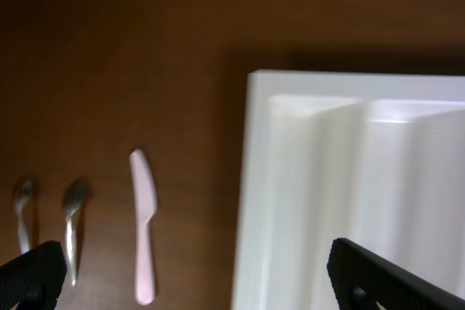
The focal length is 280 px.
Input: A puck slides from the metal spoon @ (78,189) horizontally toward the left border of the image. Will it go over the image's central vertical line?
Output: No
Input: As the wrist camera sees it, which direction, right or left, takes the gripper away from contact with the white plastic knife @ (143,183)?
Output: Right
